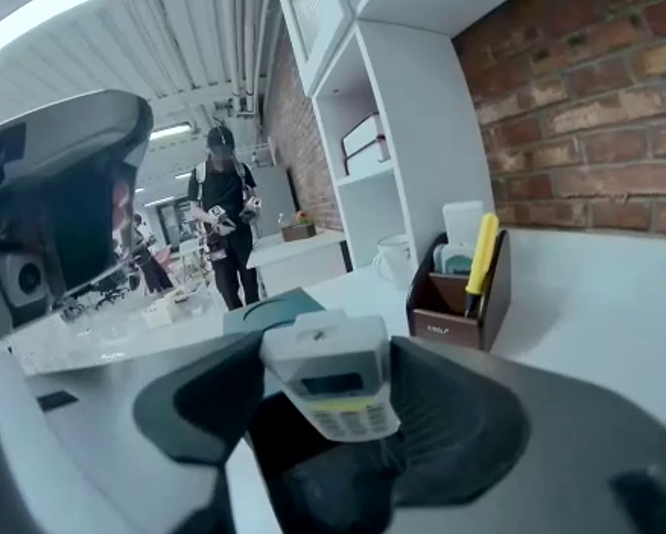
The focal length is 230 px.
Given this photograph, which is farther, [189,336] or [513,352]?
[189,336]

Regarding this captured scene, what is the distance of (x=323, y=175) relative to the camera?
158.3 cm

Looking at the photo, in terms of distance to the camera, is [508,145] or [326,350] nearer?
[326,350]

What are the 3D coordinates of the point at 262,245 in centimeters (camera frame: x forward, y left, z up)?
(173.9, 55.1, 15.8)

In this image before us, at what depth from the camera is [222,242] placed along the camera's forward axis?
145.3 cm

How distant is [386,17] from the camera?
9.47 inches

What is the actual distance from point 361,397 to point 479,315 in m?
0.197

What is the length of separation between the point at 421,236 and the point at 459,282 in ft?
0.348

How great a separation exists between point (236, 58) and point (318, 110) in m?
2.099

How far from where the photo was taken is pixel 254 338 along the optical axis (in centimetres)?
9.1

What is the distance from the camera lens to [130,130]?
74mm

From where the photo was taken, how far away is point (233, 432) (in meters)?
0.074

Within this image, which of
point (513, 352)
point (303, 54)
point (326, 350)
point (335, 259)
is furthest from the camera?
point (335, 259)

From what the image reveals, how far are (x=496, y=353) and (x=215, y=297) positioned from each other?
10.834 feet

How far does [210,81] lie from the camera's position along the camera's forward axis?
218.6cm

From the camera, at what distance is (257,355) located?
0.090m

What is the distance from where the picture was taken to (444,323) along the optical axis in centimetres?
26.5

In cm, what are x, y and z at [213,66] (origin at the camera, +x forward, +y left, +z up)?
(190.2, 144.7, 234.2)

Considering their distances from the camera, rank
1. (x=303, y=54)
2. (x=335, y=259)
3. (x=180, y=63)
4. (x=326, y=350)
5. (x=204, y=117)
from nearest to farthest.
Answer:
(x=326, y=350)
(x=303, y=54)
(x=335, y=259)
(x=180, y=63)
(x=204, y=117)

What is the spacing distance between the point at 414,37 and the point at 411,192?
0.298m

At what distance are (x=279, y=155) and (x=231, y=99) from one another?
3.879 ft

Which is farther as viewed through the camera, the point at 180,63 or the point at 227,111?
the point at 227,111

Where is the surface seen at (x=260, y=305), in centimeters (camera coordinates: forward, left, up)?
(39.6, 12.6, -6.9)
